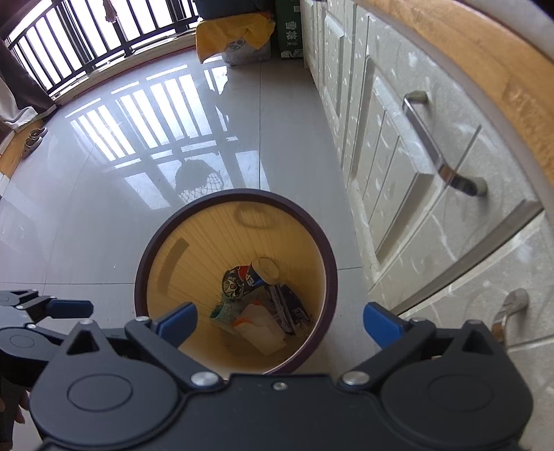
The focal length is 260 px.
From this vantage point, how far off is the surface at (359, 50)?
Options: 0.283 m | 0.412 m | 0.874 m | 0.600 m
0.283 m

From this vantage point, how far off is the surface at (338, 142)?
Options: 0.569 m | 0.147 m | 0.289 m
0.569 m

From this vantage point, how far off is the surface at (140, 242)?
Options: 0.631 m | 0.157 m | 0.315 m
0.631 m

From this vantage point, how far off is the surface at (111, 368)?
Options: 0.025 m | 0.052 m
0.052 m

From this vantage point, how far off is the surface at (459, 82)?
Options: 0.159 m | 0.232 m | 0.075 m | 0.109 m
0.109 m

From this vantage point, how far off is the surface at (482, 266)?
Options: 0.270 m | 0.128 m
0.128 m

